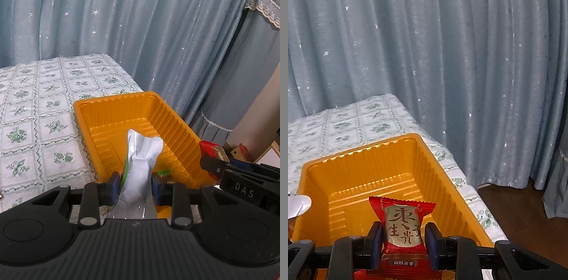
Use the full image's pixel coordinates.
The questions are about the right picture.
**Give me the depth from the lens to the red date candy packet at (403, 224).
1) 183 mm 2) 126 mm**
2

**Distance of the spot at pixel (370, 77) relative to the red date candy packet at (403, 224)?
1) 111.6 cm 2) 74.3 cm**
2

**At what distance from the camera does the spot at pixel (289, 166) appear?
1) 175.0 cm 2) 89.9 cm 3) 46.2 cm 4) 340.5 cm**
3

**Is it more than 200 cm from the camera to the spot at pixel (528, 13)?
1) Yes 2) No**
2

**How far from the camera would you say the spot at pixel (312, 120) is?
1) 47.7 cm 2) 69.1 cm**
2

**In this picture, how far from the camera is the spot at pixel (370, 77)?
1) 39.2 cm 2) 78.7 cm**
2

